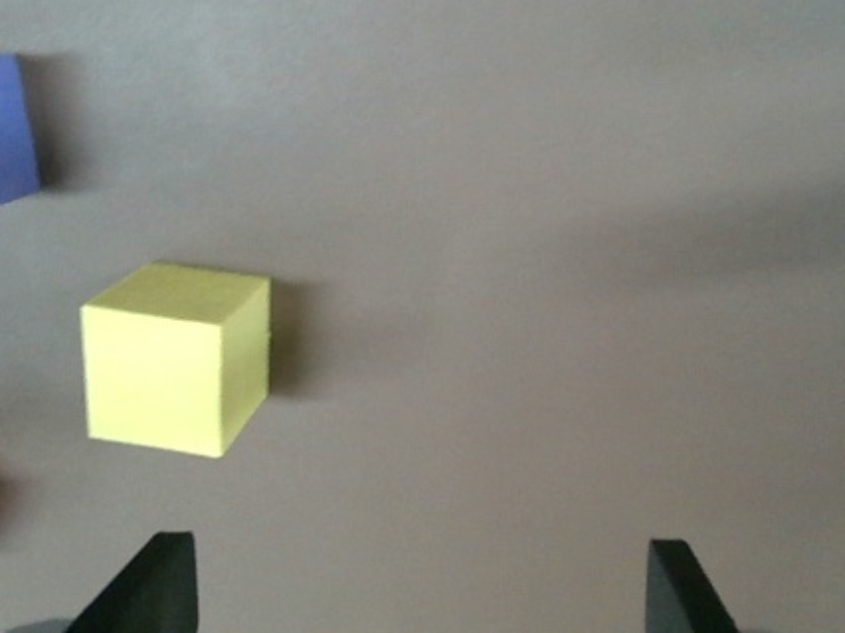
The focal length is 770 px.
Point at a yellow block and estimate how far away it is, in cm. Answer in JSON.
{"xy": [177, 341], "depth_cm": 31.4}
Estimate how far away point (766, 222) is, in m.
0.332
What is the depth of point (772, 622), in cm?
40.6
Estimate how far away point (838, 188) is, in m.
0.324
